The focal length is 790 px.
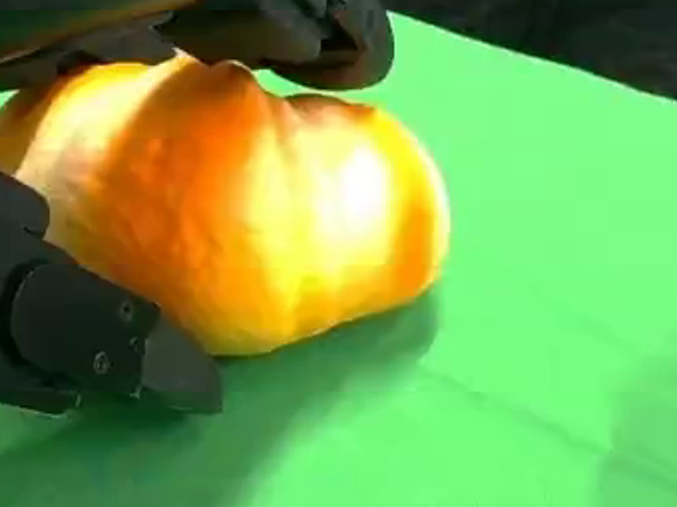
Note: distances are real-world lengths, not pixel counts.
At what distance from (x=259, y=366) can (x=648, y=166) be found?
0.756ft

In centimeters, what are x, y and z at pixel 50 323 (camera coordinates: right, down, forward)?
(-3.5, 0.9, 9.4)

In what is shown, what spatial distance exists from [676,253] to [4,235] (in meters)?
0.223

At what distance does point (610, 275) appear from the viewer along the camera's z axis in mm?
235

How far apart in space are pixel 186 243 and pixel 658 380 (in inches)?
4.78

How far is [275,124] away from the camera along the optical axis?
135mm

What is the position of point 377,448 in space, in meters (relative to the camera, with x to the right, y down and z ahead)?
(0.007, 0.036, 0.148)

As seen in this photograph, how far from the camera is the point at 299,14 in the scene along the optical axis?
0.126m

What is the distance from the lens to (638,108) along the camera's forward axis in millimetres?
408

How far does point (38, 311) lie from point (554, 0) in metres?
0.819

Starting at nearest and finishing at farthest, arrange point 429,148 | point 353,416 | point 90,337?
1. point 90,337
2. point 353,416
3. point 429,148

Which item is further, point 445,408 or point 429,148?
point 429,148

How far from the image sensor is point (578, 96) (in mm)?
405

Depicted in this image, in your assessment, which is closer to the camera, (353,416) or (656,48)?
(353,416)

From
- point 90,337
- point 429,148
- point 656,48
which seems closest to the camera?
point 90,337

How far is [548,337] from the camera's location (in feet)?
0.645

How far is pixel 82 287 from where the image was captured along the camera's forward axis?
0.322 feet

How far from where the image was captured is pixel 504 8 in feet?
2.795

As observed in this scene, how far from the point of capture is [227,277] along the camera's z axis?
0.130m

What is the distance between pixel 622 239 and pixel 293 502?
6.56 inches

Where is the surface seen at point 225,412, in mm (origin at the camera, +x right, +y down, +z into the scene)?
(-21, 29, 146)

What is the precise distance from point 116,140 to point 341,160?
4.4 centimetres
